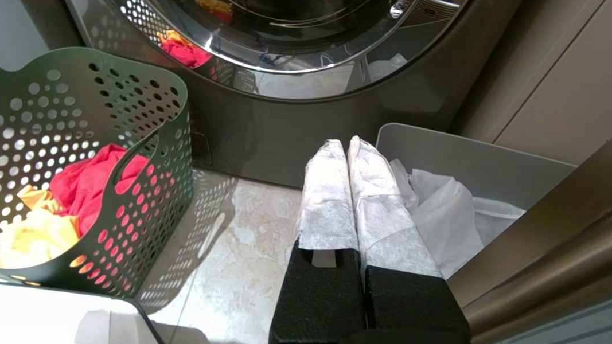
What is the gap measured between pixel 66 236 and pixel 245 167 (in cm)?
35.8

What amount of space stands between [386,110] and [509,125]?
0.20m

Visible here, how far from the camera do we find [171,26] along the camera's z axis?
55.3cm

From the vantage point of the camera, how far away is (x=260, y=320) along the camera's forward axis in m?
0.71

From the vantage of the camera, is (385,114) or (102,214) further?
(385,114)

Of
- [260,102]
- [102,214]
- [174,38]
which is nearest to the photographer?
[102,214]

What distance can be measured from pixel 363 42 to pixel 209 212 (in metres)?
0.51

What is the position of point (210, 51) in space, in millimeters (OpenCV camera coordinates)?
(-145, -184, 569)

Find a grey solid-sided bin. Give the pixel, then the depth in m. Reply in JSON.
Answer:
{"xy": [464, 153], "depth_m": 0.634}

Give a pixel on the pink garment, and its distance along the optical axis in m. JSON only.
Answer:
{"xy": [91, 182], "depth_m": 0.669}

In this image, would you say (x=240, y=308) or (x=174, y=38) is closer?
(x=174, y=38)

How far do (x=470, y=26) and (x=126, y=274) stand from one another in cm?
65.2

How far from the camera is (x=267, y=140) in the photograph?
0.74 m

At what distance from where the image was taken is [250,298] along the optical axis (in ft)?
2.40

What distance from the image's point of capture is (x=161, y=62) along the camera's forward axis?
0.63 meters

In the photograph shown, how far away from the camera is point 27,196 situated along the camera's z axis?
26.25 inches

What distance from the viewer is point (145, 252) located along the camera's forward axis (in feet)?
2.21

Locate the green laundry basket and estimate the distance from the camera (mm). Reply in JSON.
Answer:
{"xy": [62, 118], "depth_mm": 699}

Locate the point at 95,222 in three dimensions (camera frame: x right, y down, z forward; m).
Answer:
(-0.268, 0.064, 0.483)

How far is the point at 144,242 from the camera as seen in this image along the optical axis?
65.6cm
